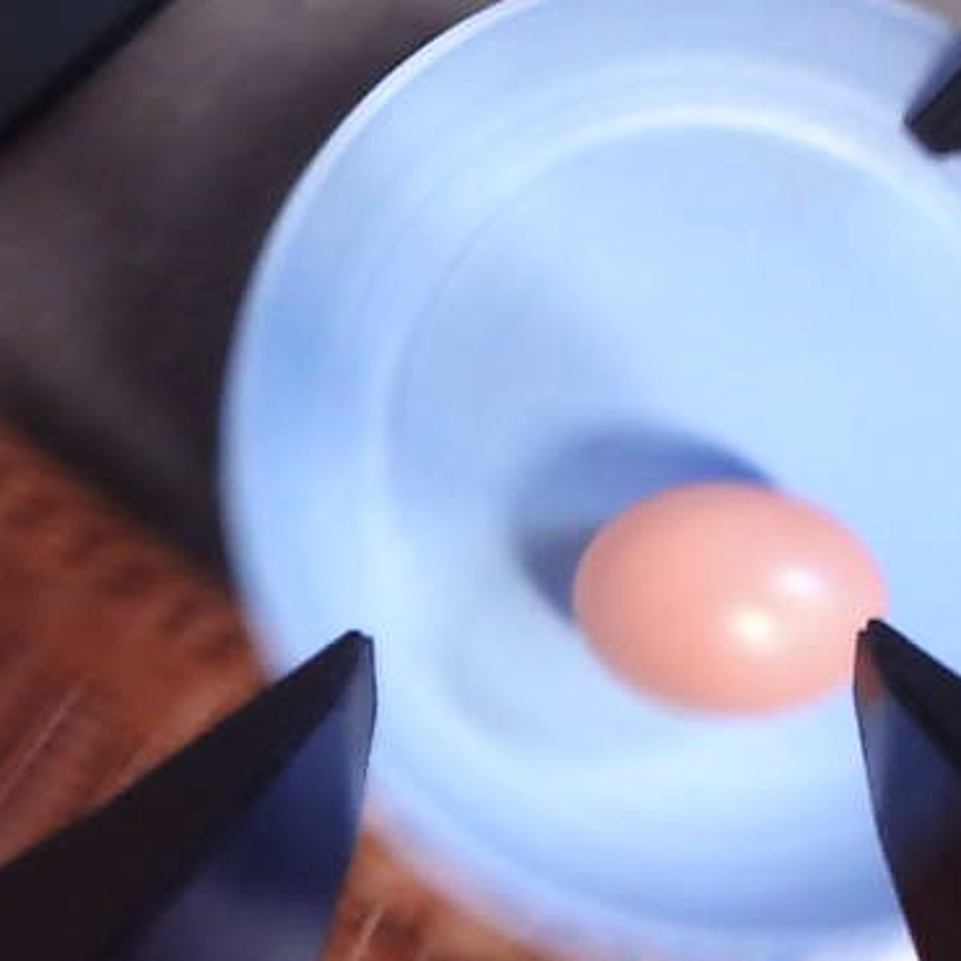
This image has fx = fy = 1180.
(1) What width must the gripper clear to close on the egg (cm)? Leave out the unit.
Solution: 4
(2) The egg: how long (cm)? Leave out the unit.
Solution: 6
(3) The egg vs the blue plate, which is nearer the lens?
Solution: egg
